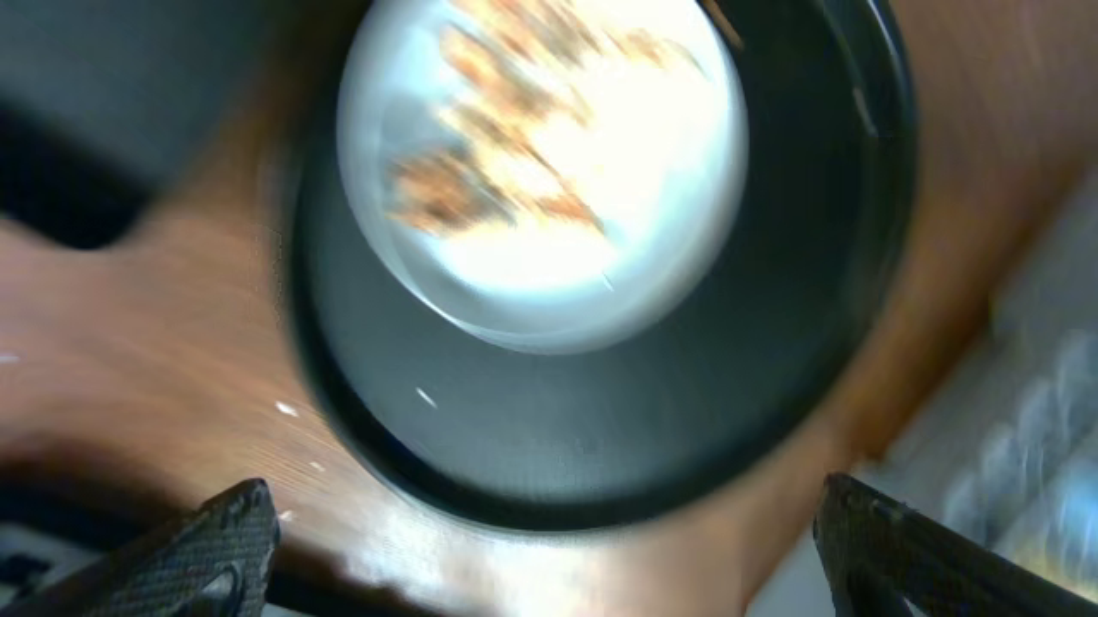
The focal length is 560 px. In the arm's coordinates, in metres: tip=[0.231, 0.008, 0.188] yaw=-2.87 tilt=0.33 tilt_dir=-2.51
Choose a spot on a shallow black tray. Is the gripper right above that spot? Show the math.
Shallow black tray: at (536, 443)
Where the gripper would land: (425, 251)
Error right in the image ≈ 0.059 m
Error up in the image ≈ -0.123 m
Image right, in the arm's axes = (cos(yaw), sin(yaw)) = (cos(-2.87), sin(-2.87)) = (-0.963, -0.268)
Image up, in the arm's axes = (-sin(yaw), cos(yaw)) = (0.268, -0.963)
Move = error right · image right + error up · image up = 0.059 · (-0.963, -0.268) + (-0.123) · (0.268, -0.963) = (-0.090, 0.103) m
Goal = tip + move = (0.231, 0.008) + (-0.090, 0.103) = (0.141, 0.111) m
Length of the move = √((-0.090)² + 0.103²) = 0.137 m
Lined up (within 0.02 m)? 0.137 ≥ 0.02, so no
